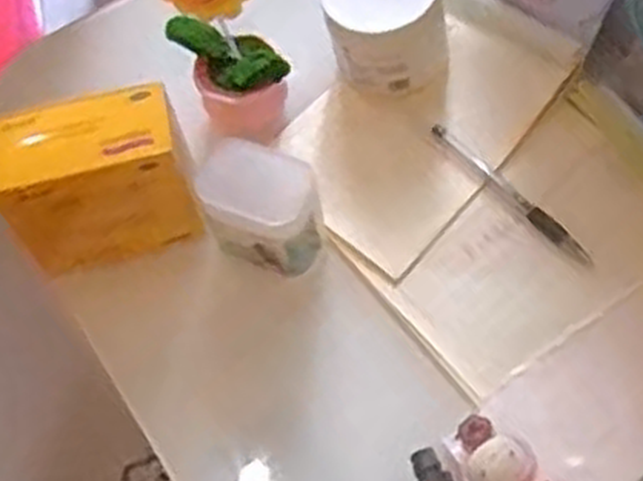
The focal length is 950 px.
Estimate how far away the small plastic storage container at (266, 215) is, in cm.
54.3
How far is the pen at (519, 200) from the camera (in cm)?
59.2
